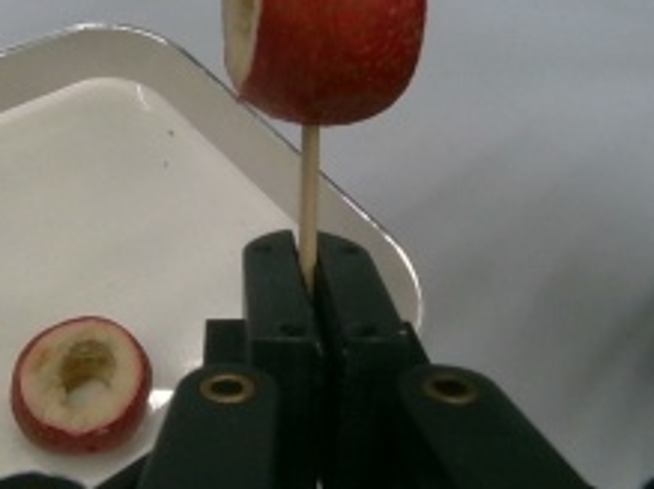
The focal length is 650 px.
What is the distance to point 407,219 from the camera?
0.231 m

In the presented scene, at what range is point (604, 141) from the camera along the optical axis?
0.296 m

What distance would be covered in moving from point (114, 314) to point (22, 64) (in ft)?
0.296

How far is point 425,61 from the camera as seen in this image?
0.292m

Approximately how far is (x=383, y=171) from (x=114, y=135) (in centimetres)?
9.7

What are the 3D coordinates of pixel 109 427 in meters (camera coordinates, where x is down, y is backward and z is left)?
(0.040, -0.136, 0.048)

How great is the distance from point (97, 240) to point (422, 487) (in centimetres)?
14.1

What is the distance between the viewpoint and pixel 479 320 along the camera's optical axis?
21.5cm

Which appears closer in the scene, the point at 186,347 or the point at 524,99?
the point at 186,347

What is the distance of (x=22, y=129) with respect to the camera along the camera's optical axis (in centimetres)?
19.5

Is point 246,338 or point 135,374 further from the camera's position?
point 135,374

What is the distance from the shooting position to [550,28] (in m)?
0.342

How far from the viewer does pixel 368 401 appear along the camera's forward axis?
77 mm

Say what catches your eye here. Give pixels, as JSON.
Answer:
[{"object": "thin wooden skewer", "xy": [309, 201]}, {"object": "thick red fruit slice", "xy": [327, 1]}]

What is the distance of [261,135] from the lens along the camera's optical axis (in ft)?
0.683

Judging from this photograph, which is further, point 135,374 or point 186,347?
point 186,347

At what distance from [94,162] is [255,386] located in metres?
0.148

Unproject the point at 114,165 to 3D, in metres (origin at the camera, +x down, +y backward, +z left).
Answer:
(-0.025, -0.199, 0.068)
